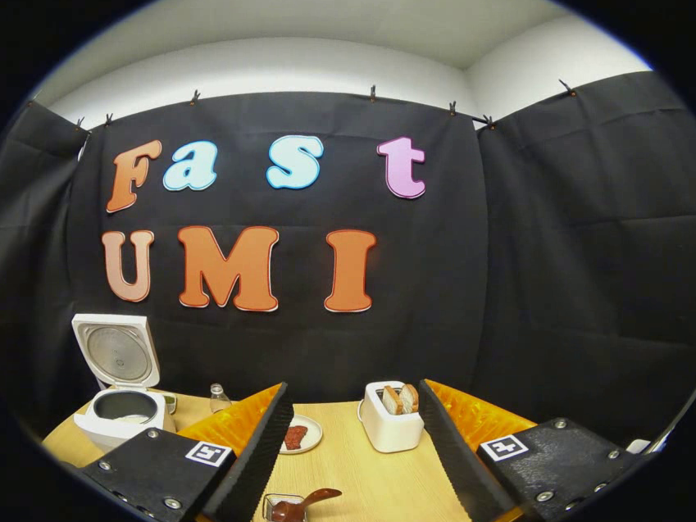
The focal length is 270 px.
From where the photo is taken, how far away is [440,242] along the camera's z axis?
93.6 cm

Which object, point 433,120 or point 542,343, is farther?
point 433,120

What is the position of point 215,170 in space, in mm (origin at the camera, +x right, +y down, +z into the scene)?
(-476, -370, 803)

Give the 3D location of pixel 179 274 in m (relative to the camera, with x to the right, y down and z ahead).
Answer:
(-0.590, 0.047, 0.782)

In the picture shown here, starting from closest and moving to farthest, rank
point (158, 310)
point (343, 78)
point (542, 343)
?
point (542, 343), point (158, 310), point (343, 78)

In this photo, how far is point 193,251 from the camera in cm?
78.3

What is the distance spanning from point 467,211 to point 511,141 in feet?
1.405

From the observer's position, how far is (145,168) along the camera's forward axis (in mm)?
747

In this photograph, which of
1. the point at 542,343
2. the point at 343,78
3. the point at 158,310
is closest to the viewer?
the point at 542,343

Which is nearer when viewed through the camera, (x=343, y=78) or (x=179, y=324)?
(x=179, y=324)

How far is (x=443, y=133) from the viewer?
37.78 inches

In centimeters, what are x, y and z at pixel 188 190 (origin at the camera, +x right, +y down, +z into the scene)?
(-57.1, -29.2, 78.5)

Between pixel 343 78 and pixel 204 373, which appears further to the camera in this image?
pixel 343 78

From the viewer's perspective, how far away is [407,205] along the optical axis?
91.7 centimetres

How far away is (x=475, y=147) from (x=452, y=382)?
1.184 metres

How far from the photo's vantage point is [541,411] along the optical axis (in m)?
0.564

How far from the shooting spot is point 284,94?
846 mm

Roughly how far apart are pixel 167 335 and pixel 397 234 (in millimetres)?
954

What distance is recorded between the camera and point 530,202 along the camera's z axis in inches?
30.50

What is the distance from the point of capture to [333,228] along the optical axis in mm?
874

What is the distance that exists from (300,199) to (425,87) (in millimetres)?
1085

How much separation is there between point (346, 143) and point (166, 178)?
2.288ft

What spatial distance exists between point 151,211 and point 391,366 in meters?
1.129
